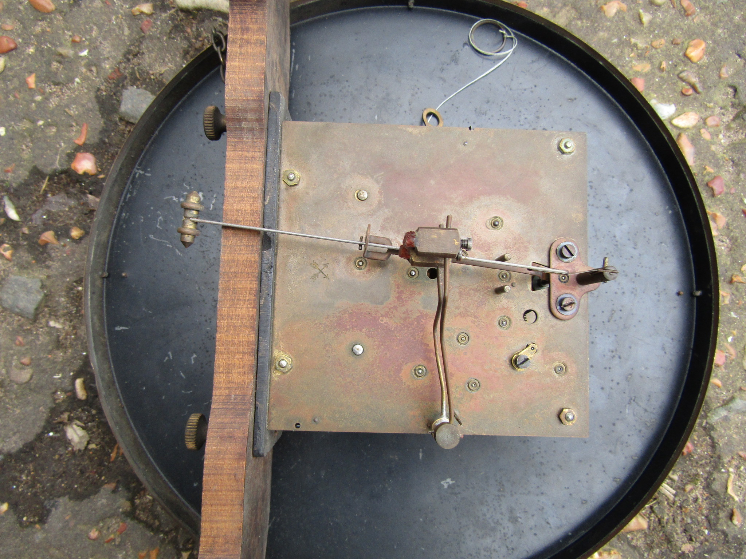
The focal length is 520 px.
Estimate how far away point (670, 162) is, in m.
0.232
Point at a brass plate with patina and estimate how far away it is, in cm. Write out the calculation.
Position in the image: (409, 302)
Edge pixels: (425, 432), (427, 128)
Size in the image = √((427 − 425)² + (432 − 128)²) = 304 px
Physical size ≈ 11.2 cm
Depth = focal length × physical size ÷ size in the image = 520 × 11.2 ÷ 304 = 19.2 cm
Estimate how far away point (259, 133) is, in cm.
17.6
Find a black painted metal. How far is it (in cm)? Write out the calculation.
Position in the image: (267, 273)
Edge pixels: (261, 455), (273, 91)
Size in the image = √((273 − 261)² + (455 − 91)²) = 364 px
Physical size ≈ 12.6 cm
Depth = focal length × physical size ÷ size in the image = 520 × 12.6 ÷ 364 = 18.0 cm
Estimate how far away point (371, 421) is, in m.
0.185
